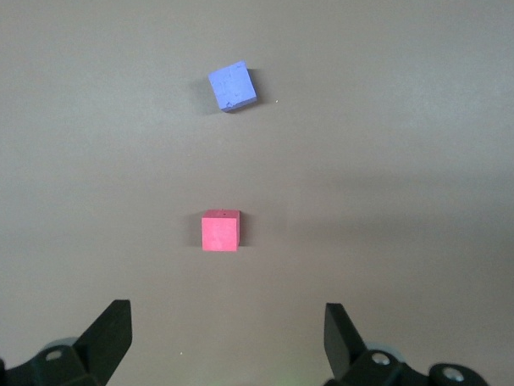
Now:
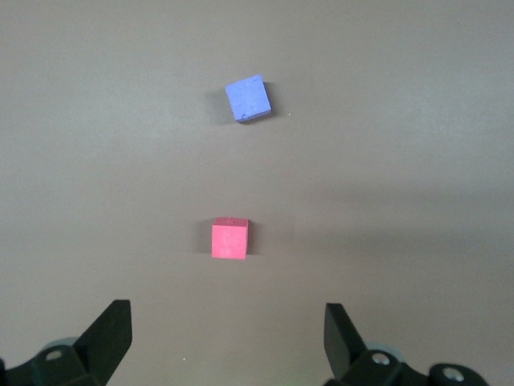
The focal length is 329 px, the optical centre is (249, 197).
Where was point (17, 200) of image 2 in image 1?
[5, 200]
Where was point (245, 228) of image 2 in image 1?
[235, 220]
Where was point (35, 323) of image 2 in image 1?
[30, 323]
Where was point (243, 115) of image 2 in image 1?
[228, 104]
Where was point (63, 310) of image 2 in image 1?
[58, 308]
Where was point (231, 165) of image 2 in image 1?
[219, 156]
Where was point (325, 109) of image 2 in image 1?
[313, 95]
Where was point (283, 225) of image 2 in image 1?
[275, 215]
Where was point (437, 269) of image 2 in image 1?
[433, 254]
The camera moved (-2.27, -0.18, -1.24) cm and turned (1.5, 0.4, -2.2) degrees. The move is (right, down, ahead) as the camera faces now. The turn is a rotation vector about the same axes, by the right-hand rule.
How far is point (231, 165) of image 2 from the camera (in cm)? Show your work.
Same point in image 1: (219, 156)
Lens distortion: small
With the camera's turn undone = (219, 156) rotated by (-1.5, -0.4, 2.2) degrees = (218, 164)
Disparity in x = 218 − 231 = -13 px
Pixels from centre = 218 − 249 = -31 px
Depth = (focal length × move right − pixels from centre × move ahead) / disparity = (329 × (-2.27) − (-31) × (-1.24)) / (-13) = (-746.83 − 38.44) / (-13) = -785.27 / (-13) = 60.4 cm
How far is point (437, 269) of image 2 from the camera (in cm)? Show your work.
Same point in image 1: (433, 254)
Lens distortion: small
With the camera's turn undone = (433, 254) rotated by (-1.5, -0.4, 2.2) degrees = (428, 270)
Disparity in x = 428 − 437 = -9 px, too small to triangulate
Depth ≈ 62.2 cm
